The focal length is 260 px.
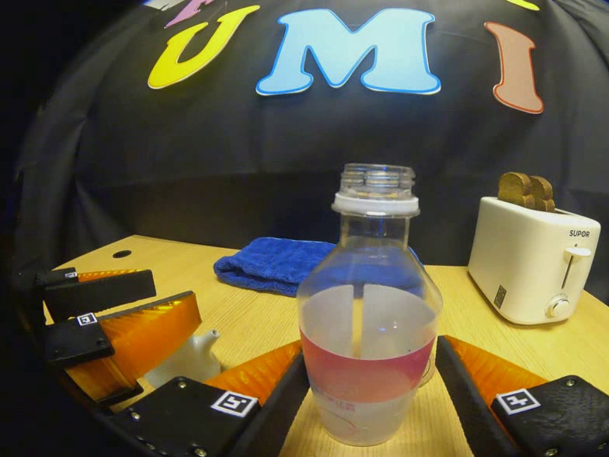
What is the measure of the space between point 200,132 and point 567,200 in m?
0.835

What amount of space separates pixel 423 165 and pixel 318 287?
388 millimetres

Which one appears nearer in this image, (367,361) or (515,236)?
(367,361)

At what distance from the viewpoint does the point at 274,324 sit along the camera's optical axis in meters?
0.269

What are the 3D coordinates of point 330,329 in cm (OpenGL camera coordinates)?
(0.8, -4.2, -8.4)

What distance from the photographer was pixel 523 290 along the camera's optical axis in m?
0.185

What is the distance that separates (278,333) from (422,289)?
0.213 metres

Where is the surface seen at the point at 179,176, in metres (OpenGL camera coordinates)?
(-0.305, 0.134, -0.522)

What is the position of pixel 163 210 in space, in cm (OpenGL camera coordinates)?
(-37.8, 5.5, -57.5)

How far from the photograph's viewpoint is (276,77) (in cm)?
40.7

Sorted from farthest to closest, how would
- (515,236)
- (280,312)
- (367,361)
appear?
(280,312), (515,236), (367,361)

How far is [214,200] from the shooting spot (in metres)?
0.510

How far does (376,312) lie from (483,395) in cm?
6.3

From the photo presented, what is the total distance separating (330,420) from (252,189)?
44.4cm

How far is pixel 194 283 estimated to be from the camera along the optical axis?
0.373 meters

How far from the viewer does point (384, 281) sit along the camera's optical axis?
8.1cm

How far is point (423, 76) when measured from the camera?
344 millimetres

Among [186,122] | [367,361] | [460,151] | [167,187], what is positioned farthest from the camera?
[167,187]

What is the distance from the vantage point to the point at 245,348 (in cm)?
22.4

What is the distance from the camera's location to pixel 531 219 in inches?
6.98

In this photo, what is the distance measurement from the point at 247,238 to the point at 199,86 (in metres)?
0.425

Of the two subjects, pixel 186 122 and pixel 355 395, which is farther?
pixel 186 122

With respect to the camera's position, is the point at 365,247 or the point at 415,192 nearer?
the point at 365,247
